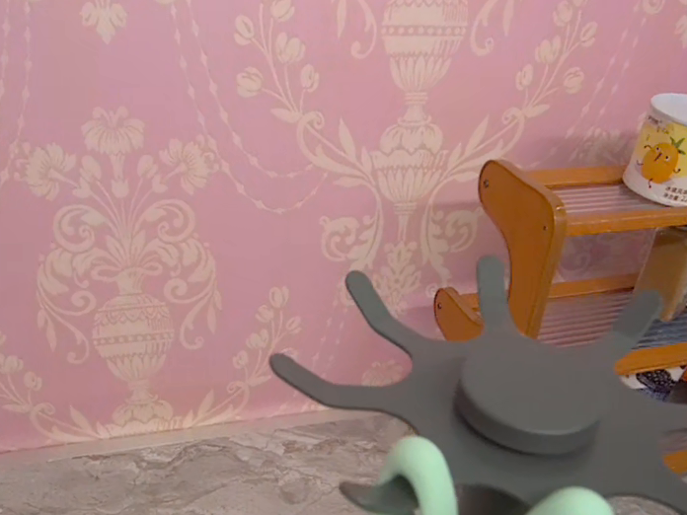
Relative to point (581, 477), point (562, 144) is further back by 606 millimetres.
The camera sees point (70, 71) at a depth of 556 millimetres.
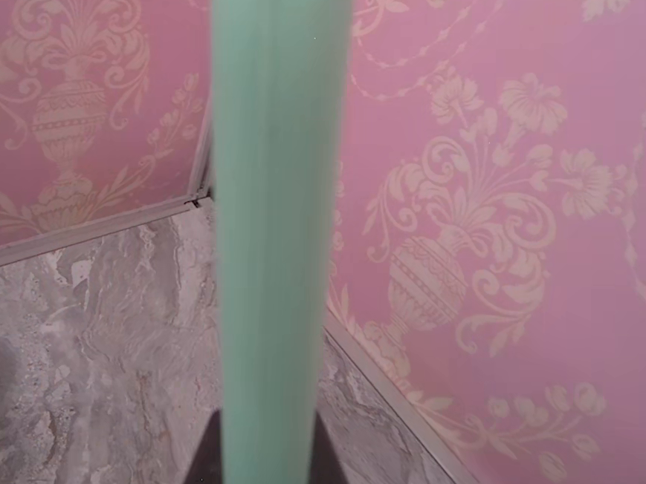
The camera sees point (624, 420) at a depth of 434 millimetres.
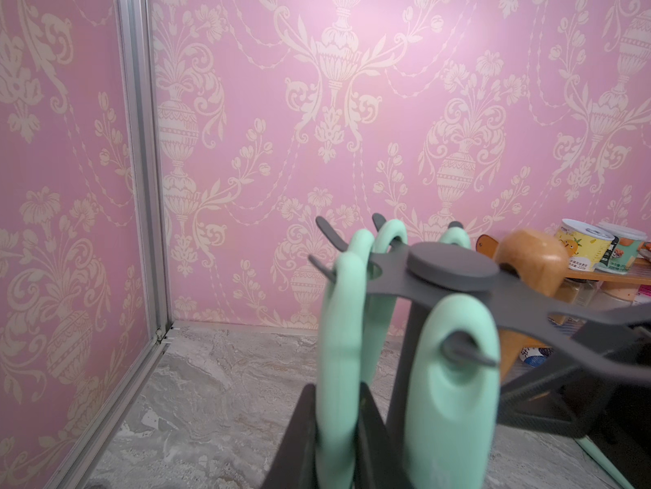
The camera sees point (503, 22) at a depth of 466 millimetres.
